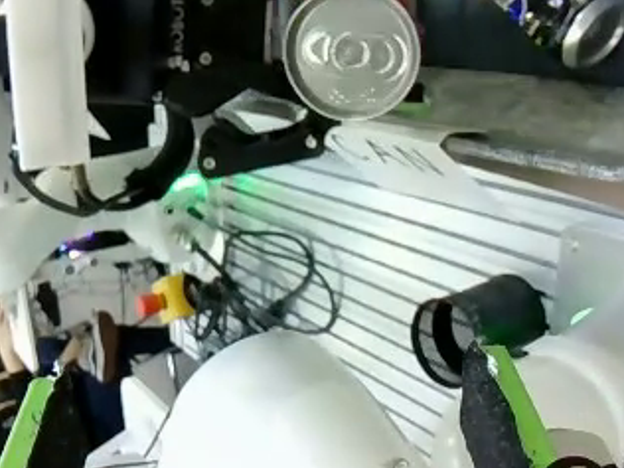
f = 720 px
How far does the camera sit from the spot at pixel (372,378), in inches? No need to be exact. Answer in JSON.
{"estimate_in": 33}
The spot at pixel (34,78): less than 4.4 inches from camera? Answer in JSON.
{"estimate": false}
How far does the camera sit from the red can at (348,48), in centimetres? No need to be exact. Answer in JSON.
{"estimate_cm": 28}
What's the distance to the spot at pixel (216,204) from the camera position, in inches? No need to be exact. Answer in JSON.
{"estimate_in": 41}
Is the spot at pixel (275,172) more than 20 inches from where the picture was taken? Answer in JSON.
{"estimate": true}
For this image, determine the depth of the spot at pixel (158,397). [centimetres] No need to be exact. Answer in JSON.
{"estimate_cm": 117}
